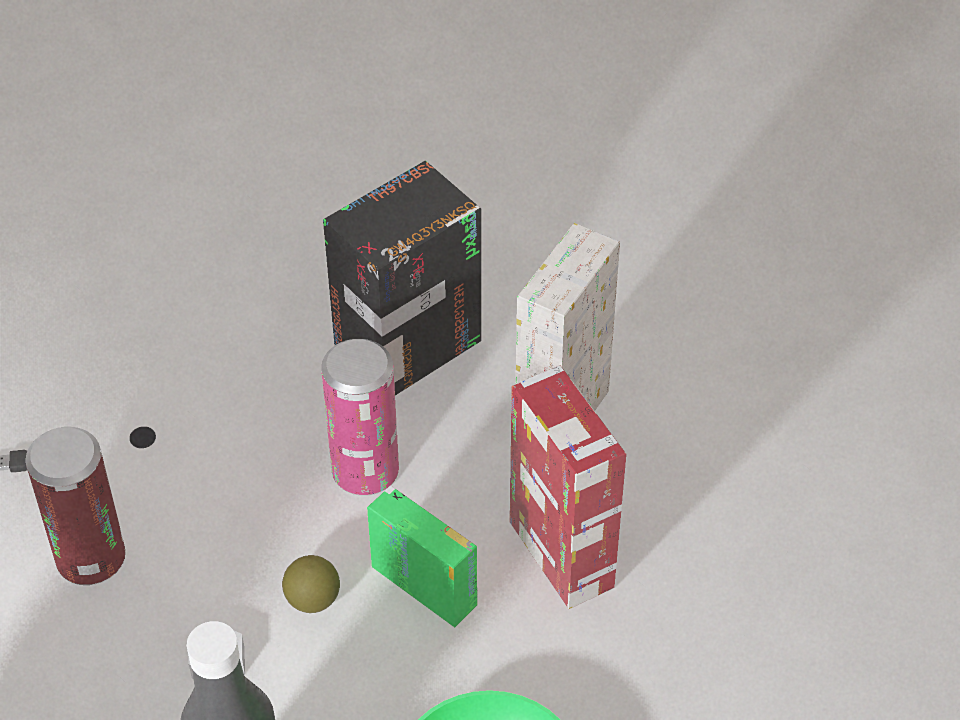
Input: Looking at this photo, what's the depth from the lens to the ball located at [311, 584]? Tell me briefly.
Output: 144 cm.
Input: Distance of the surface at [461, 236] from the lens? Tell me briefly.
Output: Approximately 152 cm.
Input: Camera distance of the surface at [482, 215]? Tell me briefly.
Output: About 173 cm from the camera.
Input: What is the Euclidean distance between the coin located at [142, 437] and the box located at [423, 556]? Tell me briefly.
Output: Close to 29 cm.
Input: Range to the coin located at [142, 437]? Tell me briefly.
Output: Close to 157 cm.
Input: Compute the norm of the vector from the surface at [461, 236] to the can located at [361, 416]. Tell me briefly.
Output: Around 17 cm, point to point.
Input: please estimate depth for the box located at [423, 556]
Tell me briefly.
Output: It's roughly 142 cm from the lens.
